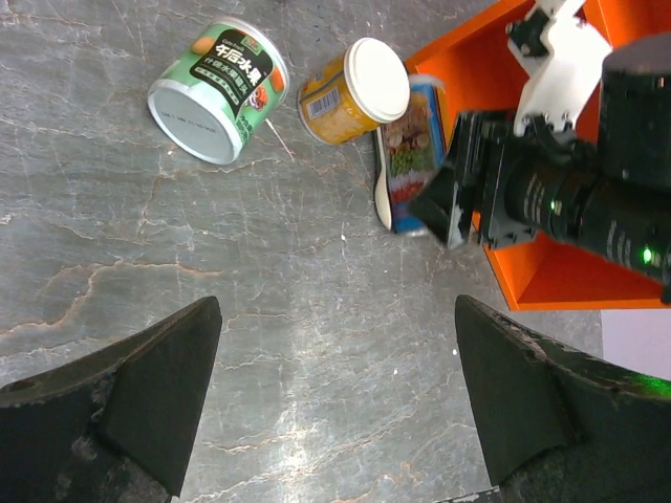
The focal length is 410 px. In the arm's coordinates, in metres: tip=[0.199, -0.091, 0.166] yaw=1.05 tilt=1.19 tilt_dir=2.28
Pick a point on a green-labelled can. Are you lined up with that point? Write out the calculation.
Green-labelled can: at (218, 91)
Spot straight below the gripper: (183, 314)
Gap right in the picture ≈ -0.010 m (as if seen from straight overhead; perspective puts the point's pixel right of the landing spot)
Gap up in the picture ≈ 0.127 m
Picture right, in the arm's axes = (cos(yaw), sin(yaw)) = (cos(1.05), sin(1.05)) = (0.498, 0.867)
Picture up, in the arm's axes = (-sin(yaw), cos(yaw)) = (-0.867, 0.498)
Move = gap right · picture right + gap up · picture up = -0.010 · (0.498, 0.867) + 0.127 · (-0.867, 0.498) = (-0.115, 0.055) m
New position = tip + move = (0.199, -0.091) + (-0.115, 0.055) = (0.084, -0.036) m
Distance to move = √((-0.115)² + 0.055²) = 0.127 m
Lined up (within 0.02 m)? 0.127 ≥ 0.02, so no
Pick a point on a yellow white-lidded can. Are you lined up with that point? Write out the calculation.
Yellow white-lidded can: at (355, 93)
Spot straight below the gripper: (183, 314)
Gap right in the picture ≈ 0.093 m
Gap up in the picture ≈ 0.163 m
Picture right, in the arm's axes = (cos(yaw), sin(yaw)) = (cos(1.05), sin(1.05)) = (0.498, 0.867)
Picture up, in the arm's axes = (-sin(yaw), cos(yaw)) = (-0.867, 0.498)
Move = gap right · picture right + gap up · picture up = 0.093 · (0.498, 0.867) + 0.163 · (-0.867, 0.498) = (-0.095, 0.162) m
New position = tip + move = (0.199, -0.091) + (-0.095, 0.162) = (0.104, 0.071) m
Distance to move = √((-0.095)² + 0.162²) = 0.188 m
Lined up (within 0.02 m)? 0.188 ≥ 0.02, so no
